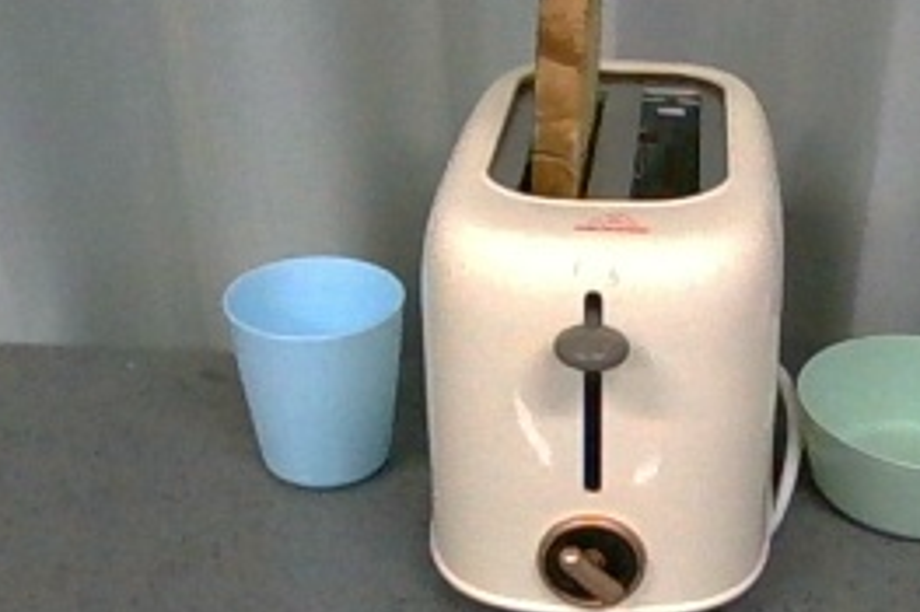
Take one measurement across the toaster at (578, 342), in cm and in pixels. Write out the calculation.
Physical span ≈ 12.4 cm
Edges: (424, 349), (777, 335)
Span in the image = √((777 - 424)² + (349 - 335)²) = 353 px
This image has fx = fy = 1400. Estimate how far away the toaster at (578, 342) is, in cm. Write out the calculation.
Depth = focal length × physical span / span in the image = 1400 × 12.4 / 353 = 49.2 cm
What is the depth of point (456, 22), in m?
0.669
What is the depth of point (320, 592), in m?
0.568
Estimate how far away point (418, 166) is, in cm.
70.9
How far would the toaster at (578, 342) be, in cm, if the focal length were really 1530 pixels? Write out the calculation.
Depth = focal length × physical span / span in the image = 1530 × 12.4 / 353 = 53.7 cm
